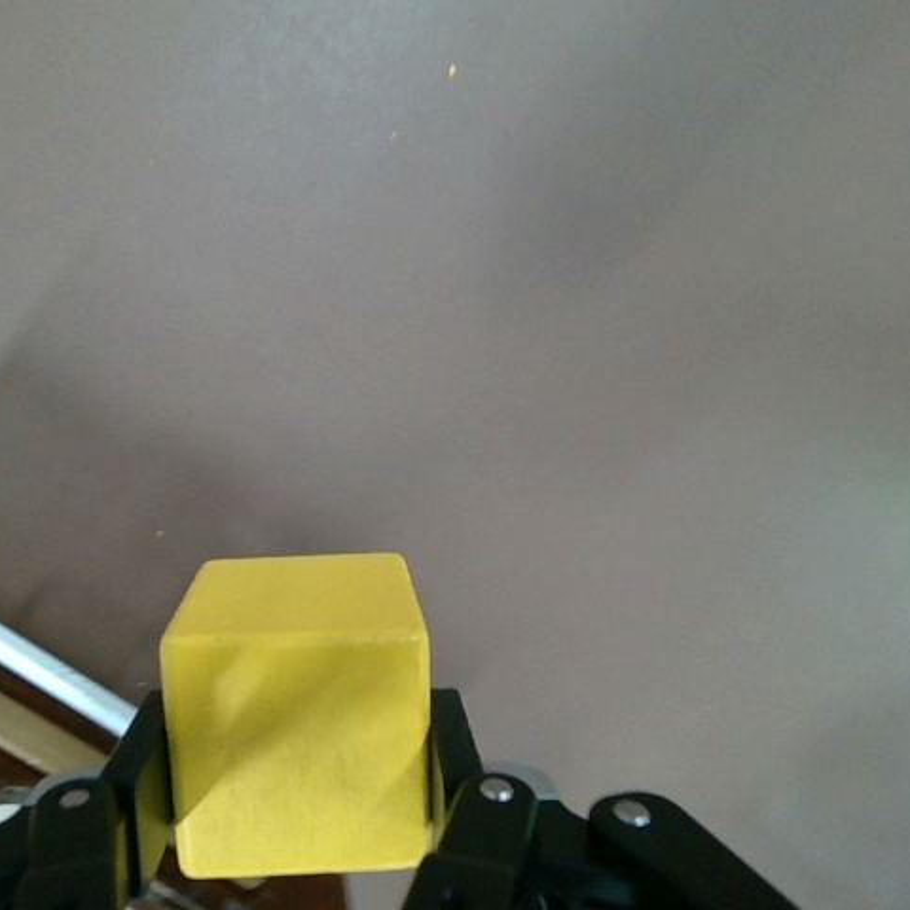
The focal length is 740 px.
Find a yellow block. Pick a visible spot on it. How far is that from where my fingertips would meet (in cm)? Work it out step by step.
Where the fingertips would meet: at (303, 725), depth ~ 16.4 cm
Yellow block: at (294, 711), depth ~ 13.4 cm
Ahead = object depth - fingertip depth = 13.4 - 16.4 = -3.0 cm
Right of the fingertips ~ 0.0 cm
Down from the fingertips ~ -1.3 cm
Straight-line distance = sqrt(ahead**2 + right**2 + down**2) = sqrt((-3.0)**2 + 0.0**2 + (-1.3)**2) = 3.3 cm
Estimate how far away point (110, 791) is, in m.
0.116
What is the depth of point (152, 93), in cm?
38.5
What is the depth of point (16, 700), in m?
0.328
